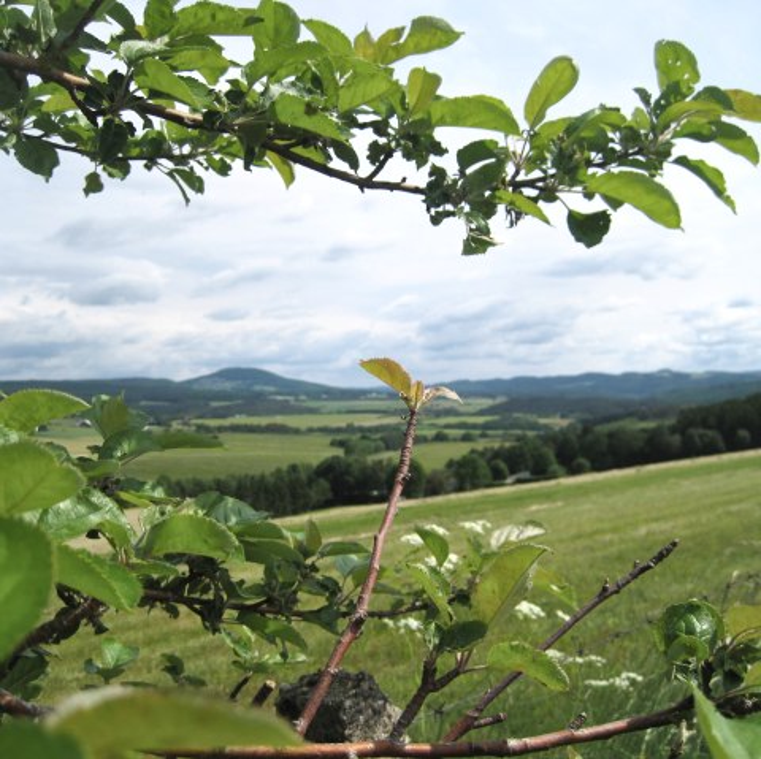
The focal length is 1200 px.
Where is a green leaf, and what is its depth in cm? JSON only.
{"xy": [191, 537], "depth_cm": 81.4}
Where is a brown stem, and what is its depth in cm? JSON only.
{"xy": [367, 587], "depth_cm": 81.5}
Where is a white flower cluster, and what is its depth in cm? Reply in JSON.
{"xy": [617, 682], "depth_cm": 200.9}
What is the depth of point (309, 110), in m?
0.96
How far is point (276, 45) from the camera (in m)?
0.98
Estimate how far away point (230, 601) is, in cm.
104.5
